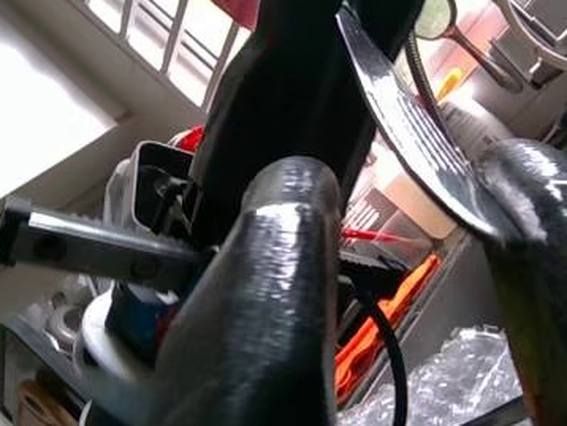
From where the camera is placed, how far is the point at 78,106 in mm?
1277

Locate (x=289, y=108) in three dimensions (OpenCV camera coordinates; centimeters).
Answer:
(0.1, -2.8, 17.1)

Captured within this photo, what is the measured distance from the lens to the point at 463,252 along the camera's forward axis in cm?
75.2

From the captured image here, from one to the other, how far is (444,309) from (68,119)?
868mm

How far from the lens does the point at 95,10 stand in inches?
47.48

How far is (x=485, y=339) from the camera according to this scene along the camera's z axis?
30.3 cm

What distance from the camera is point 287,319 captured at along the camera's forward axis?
0.207 ft

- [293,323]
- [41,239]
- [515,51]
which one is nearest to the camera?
[293,323]

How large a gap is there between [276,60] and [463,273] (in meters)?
0.62

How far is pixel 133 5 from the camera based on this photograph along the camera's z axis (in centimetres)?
117.4

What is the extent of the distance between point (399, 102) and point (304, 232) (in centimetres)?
3.5

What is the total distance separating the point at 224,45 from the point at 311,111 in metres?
0.99

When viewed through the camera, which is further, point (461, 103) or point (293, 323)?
point (461, 103)

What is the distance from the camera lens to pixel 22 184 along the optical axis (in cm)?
120.1

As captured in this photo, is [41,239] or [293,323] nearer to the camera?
[293,323]

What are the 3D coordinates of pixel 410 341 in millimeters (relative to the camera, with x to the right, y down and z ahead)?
(136, 137, 672)

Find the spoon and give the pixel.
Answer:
(412,138)

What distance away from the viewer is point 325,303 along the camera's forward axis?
0.07 meters
